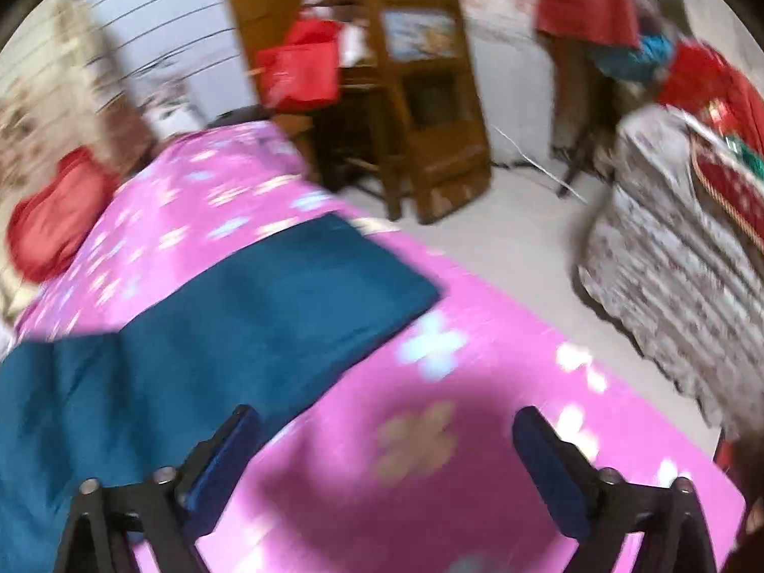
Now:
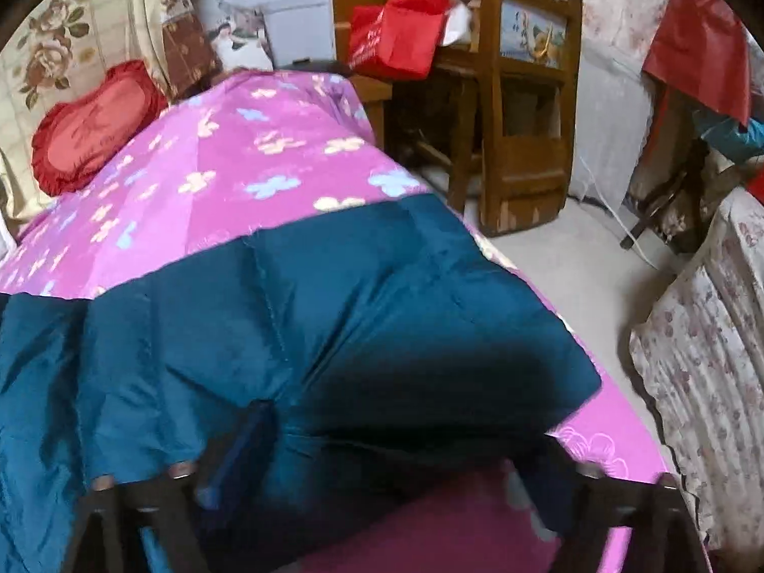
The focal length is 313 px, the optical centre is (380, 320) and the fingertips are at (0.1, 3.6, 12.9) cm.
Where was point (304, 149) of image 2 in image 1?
[249, 193]
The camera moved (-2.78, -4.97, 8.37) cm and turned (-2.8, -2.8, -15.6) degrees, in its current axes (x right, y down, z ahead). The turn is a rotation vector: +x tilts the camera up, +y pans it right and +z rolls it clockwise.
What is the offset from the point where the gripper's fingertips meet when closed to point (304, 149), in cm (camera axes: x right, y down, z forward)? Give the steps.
In image 1: (249, 193)
Lens distortion: too large to triangulate
Depth ≈ 27.4 cm
Right of the camera ≈ -7.6 cm
Down from the camera ≈ -17.2 cm
Offset = (right, down, depth) - fingertips = (-7.6, -17.2, 27.4) - (0.1, 3.6, 12.9) = (-7.7, -20.8, 14.5) cm
Is that point where the fingertips would close? no
